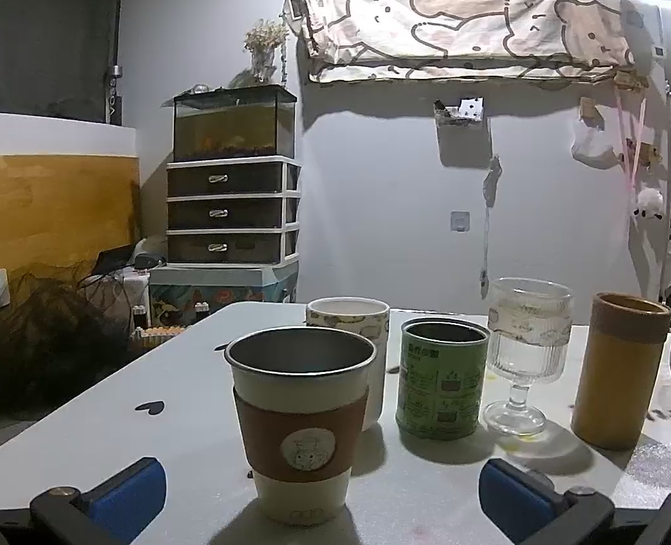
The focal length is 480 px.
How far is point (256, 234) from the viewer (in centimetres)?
121.9

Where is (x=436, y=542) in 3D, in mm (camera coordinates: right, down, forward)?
(60, 153, 237)

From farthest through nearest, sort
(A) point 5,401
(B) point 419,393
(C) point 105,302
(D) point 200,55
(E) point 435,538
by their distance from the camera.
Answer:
(D) point 200,55 → (C) point 105,302 → (A) point 5,401 → (B) point 419,393 → (E) point 435,538

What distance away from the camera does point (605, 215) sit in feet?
4.051

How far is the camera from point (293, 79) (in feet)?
4.457

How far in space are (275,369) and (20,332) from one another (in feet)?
2.629

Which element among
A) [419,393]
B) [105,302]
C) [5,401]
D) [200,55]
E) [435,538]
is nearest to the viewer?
[435,538]

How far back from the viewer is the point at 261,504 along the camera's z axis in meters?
0.263

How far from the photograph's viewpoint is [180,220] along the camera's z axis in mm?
1248

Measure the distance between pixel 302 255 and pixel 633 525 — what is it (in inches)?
54.39

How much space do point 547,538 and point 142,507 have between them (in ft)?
0.338

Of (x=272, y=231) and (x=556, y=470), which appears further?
(x=272, y=231)

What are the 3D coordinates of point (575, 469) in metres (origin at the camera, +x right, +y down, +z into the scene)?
(0.187, 0.144, 0.310)

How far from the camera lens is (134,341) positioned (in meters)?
1.030

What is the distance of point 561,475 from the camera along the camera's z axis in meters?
0.303

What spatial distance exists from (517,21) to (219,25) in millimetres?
908

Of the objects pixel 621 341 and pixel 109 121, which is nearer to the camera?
pixel 621 341

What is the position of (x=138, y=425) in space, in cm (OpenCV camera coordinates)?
(-17.2, 12.9, 37.2)

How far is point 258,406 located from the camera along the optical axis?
23.5 centimetres

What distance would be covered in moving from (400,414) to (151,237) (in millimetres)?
1183

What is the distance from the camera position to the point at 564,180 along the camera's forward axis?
4.098ft

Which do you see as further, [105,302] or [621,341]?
[105,302]

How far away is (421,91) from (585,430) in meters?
1.147
